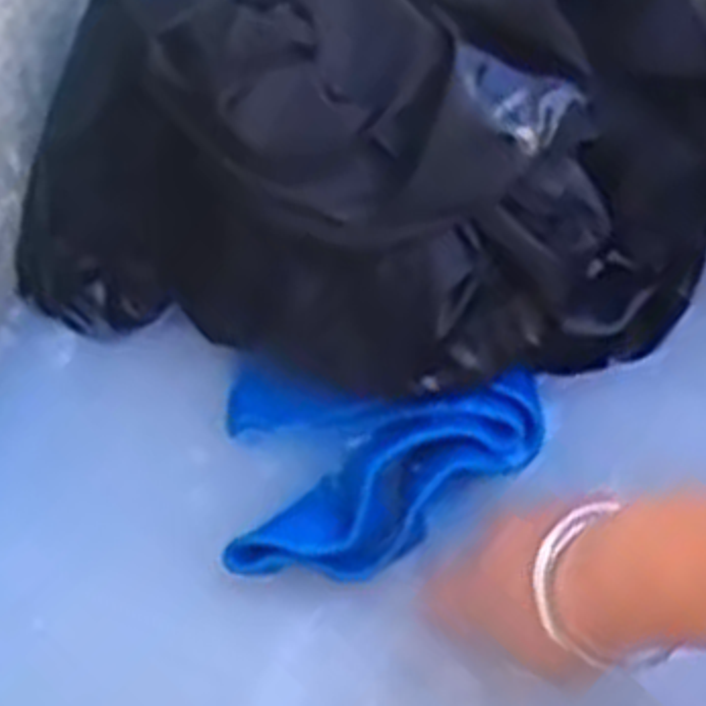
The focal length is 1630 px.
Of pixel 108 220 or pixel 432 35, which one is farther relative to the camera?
pixel 108 220

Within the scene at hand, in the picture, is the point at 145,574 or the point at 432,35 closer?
the point at 432,35

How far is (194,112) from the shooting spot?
0.64 metres

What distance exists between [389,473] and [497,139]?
15.4cm

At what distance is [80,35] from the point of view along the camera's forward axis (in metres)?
0.72

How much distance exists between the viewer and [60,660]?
27.14 inches

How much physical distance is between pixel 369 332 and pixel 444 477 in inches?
3.00

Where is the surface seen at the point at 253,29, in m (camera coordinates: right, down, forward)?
(-0.037, -0.121, 0.625)

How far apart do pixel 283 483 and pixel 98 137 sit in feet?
0.57

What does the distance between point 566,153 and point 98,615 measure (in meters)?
0.28

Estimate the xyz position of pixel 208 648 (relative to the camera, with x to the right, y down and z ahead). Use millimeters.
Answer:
(-61, 126, 692)

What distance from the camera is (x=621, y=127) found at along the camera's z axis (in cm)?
66.0

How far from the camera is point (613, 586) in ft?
1.74

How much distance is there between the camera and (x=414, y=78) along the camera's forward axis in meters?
0.63

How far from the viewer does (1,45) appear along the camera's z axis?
65.4 cm

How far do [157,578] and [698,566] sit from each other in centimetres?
27.7

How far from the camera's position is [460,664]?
2.238 feet

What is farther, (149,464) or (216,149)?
(149,464)

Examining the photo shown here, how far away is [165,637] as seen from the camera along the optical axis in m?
0.69

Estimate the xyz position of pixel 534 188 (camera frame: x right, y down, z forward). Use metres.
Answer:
(0.073, -0.066, 0.656)

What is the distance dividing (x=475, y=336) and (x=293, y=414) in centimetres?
9.5
